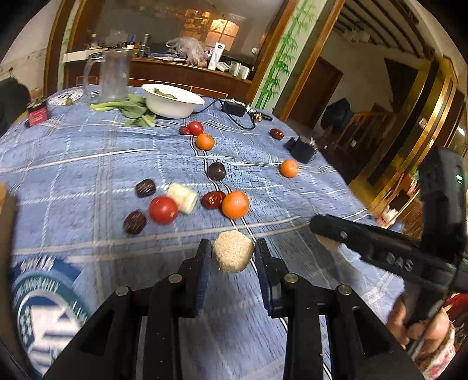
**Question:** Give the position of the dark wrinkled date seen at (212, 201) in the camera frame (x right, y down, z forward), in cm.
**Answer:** -2.4, 0.5, 20.9

